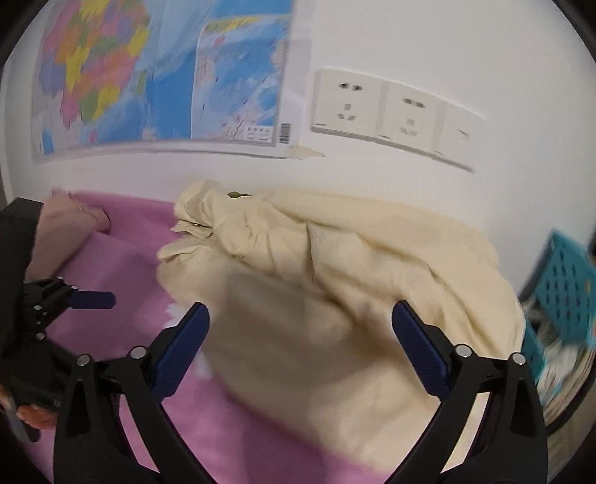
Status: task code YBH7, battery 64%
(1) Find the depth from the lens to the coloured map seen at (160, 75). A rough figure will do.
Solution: Looks like 22 centimeters.
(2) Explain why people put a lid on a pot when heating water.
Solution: A lid traps heat and steam, so the water boils sooner.
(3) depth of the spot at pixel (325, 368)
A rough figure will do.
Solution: 17 centimeters or so.
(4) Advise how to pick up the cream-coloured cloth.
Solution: Pinch a raised fold of the cloth and lift it gently so it doesn't snag.
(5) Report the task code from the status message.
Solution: The task code is YBH7.
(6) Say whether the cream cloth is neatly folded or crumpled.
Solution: The cream cloth is crumpled.
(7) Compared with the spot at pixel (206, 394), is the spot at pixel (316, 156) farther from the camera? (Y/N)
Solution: Y
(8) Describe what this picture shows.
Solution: A gripper's two open fingers face a crumpled cream cloth lying on a pinkish-purple sheet, with a map and white sockets on the wall behind.
